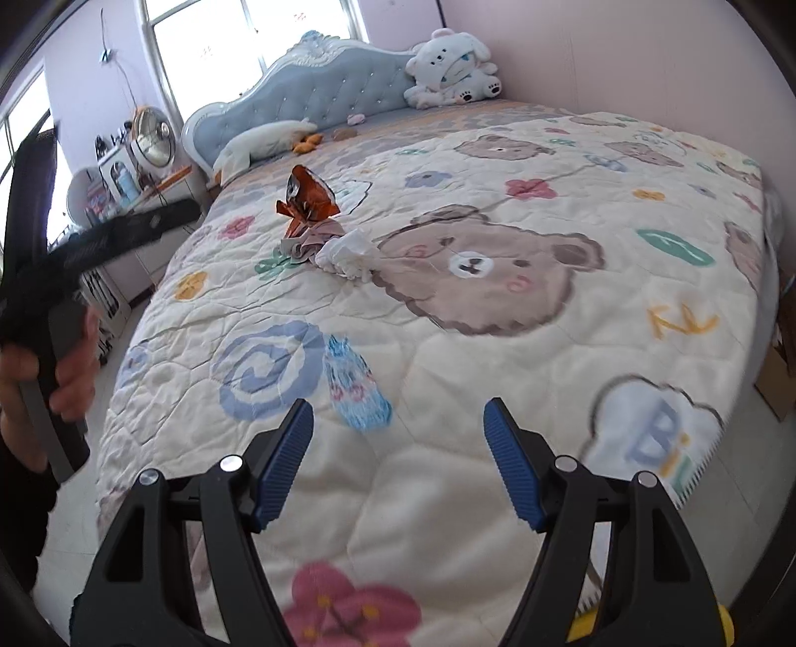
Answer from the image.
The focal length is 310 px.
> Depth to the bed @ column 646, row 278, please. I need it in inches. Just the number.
8.5
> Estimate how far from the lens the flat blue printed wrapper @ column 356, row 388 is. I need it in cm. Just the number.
19.3
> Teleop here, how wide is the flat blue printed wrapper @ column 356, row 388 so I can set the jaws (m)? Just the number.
0.032
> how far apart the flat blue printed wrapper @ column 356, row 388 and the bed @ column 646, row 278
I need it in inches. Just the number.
10.7
